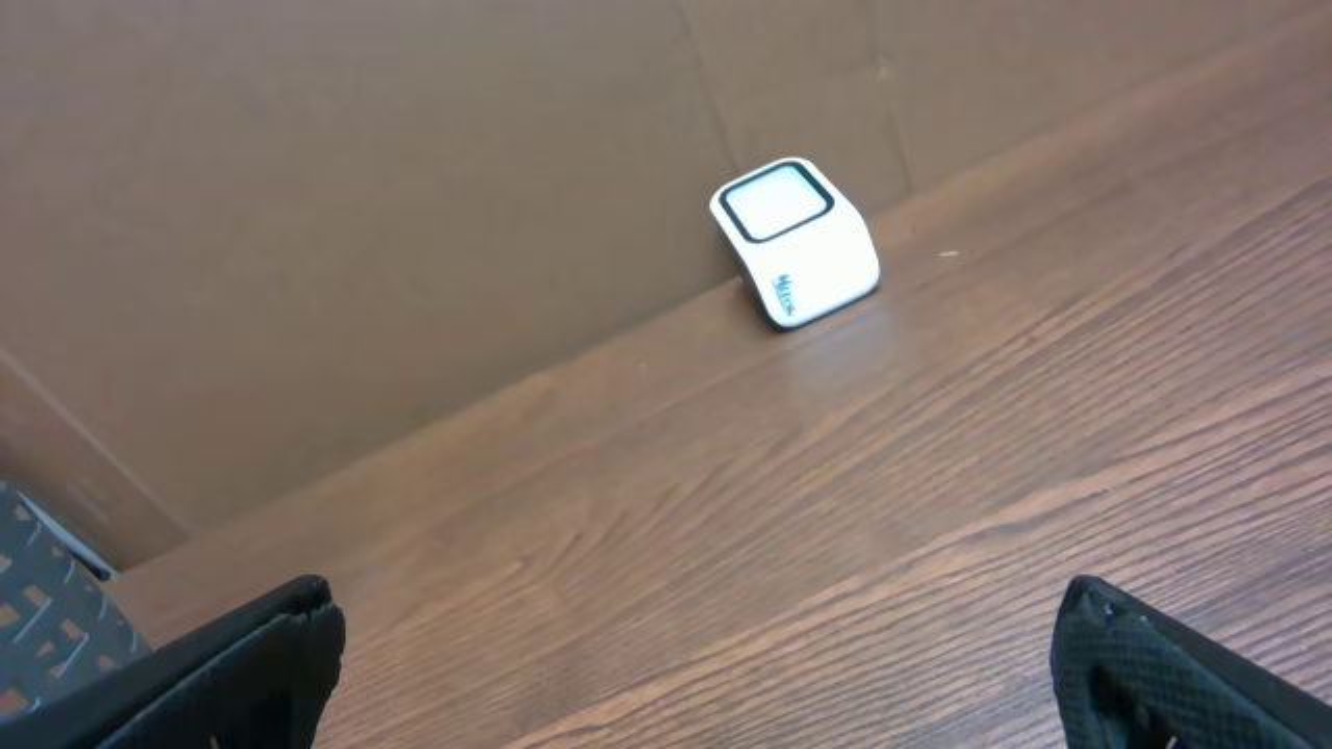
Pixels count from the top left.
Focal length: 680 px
Prompt: Does the width of the scanner at [793, 244] exceed 0.042 metres?
[A] No
[B] Yes
Response: [B] Yes

Prompt: Please report the distance between the lens and the scanner at [793, 244].
[A] 0.181 metres
[B] 0.297 metres
[C] 0.485 metres
[D] 0.111 metres
Response: [C] 0.485 metres

